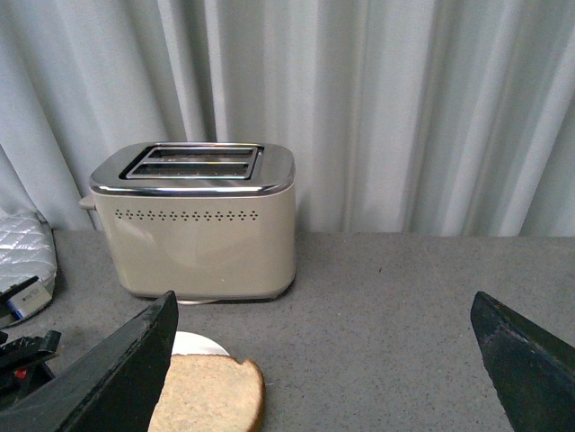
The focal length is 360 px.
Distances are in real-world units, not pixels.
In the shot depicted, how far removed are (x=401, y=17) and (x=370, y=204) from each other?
30.7cm

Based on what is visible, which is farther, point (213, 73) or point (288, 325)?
point (213, 73)

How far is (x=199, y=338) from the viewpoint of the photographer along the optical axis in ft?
1.397

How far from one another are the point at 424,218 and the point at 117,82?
0.574m

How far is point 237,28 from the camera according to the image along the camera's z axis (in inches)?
20.43

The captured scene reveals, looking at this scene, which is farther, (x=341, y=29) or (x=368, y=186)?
(x=368, y=186)

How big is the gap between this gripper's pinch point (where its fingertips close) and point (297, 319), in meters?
0.391

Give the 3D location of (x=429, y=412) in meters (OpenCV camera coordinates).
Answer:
(0.145, 0.196, 0.363)

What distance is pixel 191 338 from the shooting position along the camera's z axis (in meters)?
0.427

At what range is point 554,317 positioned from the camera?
18.62 inches

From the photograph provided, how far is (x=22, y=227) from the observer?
2.008ft

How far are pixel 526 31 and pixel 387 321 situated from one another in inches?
17.67

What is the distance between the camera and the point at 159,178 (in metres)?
0.424

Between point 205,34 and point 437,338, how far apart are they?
21.03 inches

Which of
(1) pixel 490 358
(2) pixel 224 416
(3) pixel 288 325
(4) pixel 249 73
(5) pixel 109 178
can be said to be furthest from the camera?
(4) pixel 249 73

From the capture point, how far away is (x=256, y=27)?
528mm

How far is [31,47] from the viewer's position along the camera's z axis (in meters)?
0.543

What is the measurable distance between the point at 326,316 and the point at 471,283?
232 mm

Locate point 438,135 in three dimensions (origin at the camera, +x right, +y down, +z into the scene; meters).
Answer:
(0.256, -0.144, 0.605)

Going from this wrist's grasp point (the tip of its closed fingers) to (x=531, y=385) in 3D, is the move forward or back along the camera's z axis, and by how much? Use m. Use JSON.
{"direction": "back", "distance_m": 0.023}

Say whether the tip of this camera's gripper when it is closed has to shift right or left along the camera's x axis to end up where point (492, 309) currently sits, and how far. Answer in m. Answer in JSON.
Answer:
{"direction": "right", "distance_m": 0.044}

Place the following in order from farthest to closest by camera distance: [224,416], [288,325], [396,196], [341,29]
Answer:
1. [396,196]
2. [341,29]
3. [288,325]
4. [224,416]

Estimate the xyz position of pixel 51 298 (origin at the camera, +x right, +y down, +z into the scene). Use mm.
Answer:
(-334, 110, 501)

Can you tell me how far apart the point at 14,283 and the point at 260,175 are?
14.17 inches

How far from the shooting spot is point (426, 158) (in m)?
0.627

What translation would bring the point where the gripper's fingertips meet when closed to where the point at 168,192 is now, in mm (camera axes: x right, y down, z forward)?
(-142, -54, 302)
